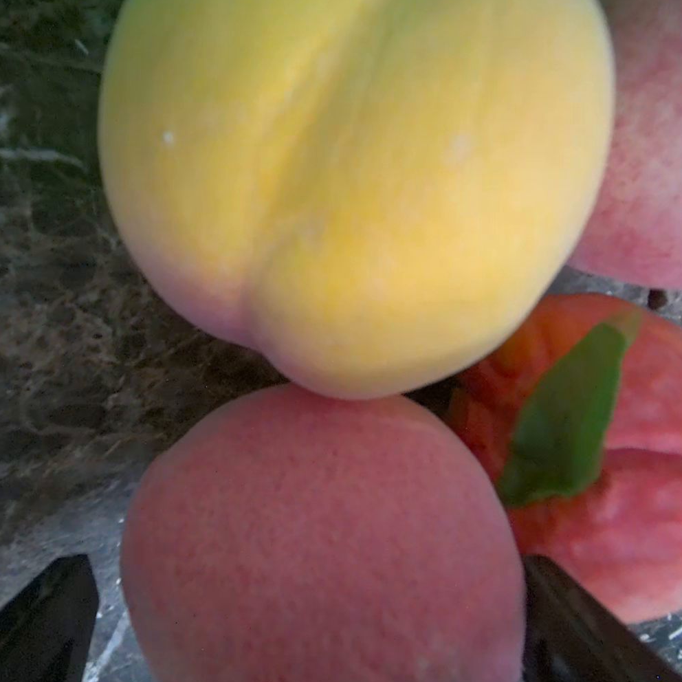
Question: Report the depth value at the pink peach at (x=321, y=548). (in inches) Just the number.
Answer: 2.7

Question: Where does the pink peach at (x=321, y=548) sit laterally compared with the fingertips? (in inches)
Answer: 0.1 right

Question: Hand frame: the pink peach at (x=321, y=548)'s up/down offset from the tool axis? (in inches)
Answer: 1.1 up

